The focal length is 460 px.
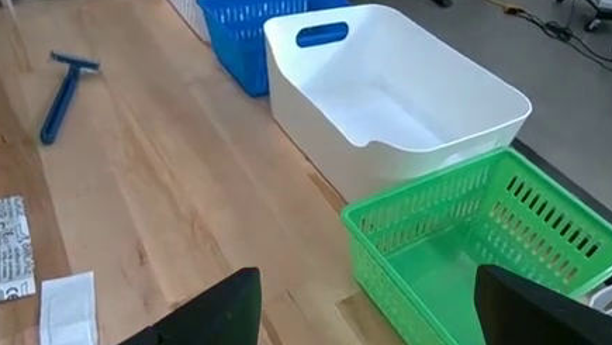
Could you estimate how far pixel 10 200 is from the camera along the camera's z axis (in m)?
0.325

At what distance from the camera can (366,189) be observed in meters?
0.320

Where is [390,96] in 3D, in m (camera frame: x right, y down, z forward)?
(0.086, -0.076, 0.463)

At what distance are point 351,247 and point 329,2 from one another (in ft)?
1.093

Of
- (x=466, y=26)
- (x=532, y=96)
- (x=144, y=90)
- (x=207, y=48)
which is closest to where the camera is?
(x=144, y=90)

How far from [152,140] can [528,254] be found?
31.1cm

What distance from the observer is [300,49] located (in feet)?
1.396

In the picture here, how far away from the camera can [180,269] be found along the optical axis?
0.970ft

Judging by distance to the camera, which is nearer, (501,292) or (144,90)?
(501,292)

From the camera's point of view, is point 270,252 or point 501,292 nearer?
point 501,292

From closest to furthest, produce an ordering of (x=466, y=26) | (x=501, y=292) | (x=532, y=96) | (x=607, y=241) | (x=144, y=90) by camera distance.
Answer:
(x=501, y=292), (x=607, y=241), (x=144, y=90), (x=532, y=96), (x=466, y=26)

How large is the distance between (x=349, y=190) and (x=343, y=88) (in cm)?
16.0

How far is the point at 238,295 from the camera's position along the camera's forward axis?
87 mm

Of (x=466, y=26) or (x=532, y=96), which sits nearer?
(x=532, y=96)

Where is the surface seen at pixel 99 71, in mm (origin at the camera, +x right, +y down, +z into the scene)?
(-201, -98, 463)

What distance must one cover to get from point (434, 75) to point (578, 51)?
112.70 inches

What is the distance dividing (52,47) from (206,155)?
0.234m

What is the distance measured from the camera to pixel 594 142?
2009mm

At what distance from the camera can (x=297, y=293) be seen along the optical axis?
290 millimetres

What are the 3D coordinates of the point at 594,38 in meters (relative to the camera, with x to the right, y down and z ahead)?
(1.865, -0.865, 2.886)

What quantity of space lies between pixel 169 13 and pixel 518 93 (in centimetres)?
42.3

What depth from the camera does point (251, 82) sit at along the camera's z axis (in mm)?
444

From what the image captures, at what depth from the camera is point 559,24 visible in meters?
2.997
